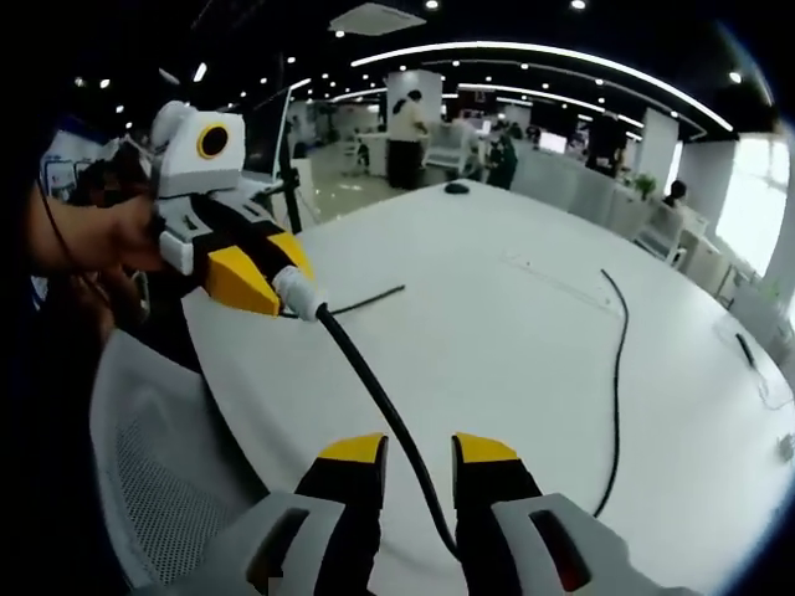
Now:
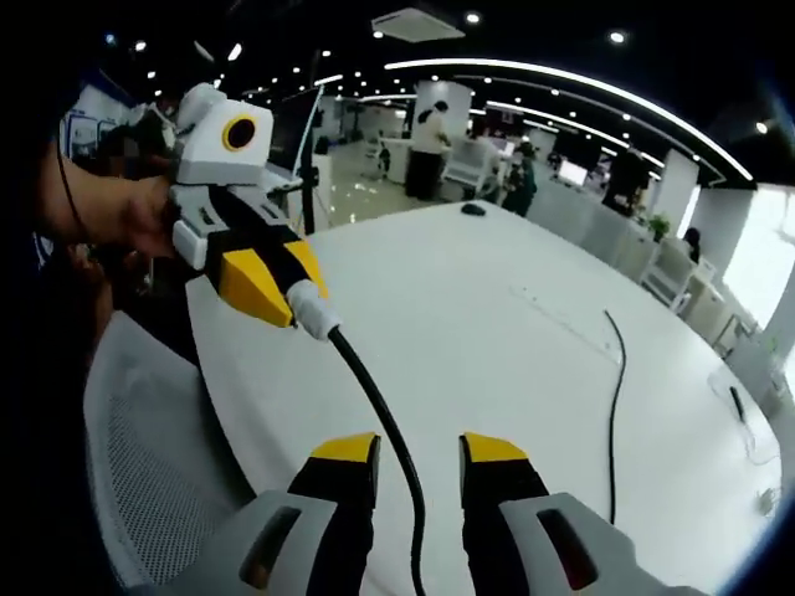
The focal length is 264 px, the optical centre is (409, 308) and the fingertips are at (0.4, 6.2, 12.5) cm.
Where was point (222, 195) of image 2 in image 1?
[204, 202]
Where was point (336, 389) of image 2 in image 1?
[336, 375]
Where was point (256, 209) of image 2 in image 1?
[237, 209]
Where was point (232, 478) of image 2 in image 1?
[244, 476]
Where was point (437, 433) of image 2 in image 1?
[437, 413]
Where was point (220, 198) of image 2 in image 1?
[202, 204]
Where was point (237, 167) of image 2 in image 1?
[215, 173]
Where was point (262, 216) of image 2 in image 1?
[244, 215]
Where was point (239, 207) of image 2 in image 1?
[220, 210]
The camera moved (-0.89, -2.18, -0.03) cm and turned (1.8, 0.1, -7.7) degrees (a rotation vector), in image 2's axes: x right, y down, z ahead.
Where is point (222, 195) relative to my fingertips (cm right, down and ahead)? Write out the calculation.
Match in image 1: (204, 202)
Lens distortion: too large to triangulate
Depth by eye ≈ 13.7 cm
Right of the camera ≈ -13.0 cm
Down from the camera ≈ -7.9 cm
From the fingertips = (right, down, depth) − fingertips = (-13.0, -7.9, 13.7) − (0.4, 6.2, 12.5) = (-13.4, -14.1, 1.2) cm
Between the fingers? no
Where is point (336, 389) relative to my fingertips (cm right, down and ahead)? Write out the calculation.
Match in image 1: (336, 375)
Lens distortion: too large to triangulate
Depth by eye ≈ 31.3 cm
Right of the camera ≈ -9.3 cm
Down from the camera ≈ 10.3 cm
From the fingertips = (right, down, depth) − fingertips = (-9.3, 10.3, 31.3) − (0.4, 6.2, 12.5) = (-9.7, 4.1, 18.8) cm
Between the fingers? no
